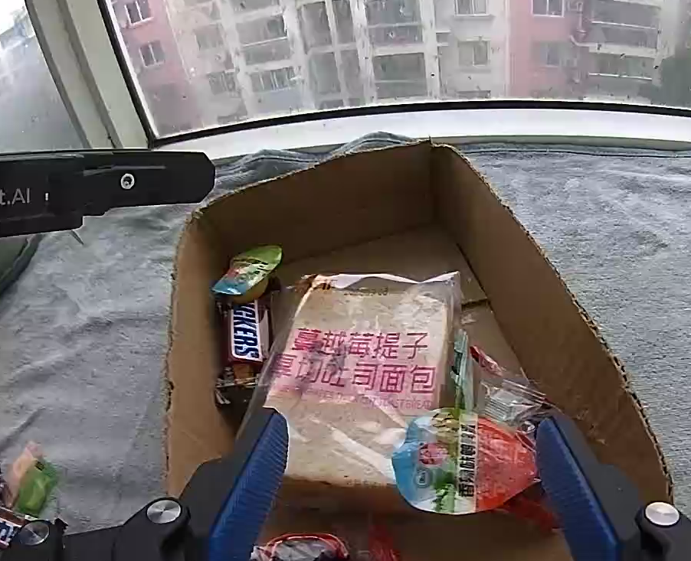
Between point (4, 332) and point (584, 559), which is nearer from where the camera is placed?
point (584, 559)

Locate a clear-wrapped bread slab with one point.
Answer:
[363, 366]

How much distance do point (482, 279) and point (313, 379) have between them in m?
0.122

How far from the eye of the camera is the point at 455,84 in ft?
1.288

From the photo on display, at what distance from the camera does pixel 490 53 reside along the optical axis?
0.365 m

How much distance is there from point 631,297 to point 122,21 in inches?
19.55

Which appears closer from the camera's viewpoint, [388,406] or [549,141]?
[388,406]

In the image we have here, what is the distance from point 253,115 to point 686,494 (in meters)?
0.463

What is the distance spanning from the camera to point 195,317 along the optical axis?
0.245m

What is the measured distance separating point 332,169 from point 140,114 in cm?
28.5

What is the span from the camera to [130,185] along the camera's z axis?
0.140m

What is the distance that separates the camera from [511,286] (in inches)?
9.13

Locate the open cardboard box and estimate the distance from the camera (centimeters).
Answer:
(567,304), 18.3 centimeters

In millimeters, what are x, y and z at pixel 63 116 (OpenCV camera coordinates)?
(-337, -192, 462)

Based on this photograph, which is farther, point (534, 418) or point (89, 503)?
point (89, 503)

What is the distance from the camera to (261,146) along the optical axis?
430 millimetres

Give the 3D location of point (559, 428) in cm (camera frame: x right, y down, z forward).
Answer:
(4.8, 3.4, 9.6)

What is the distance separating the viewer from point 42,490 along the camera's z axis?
0.745 ft

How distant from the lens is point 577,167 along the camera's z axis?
348mm
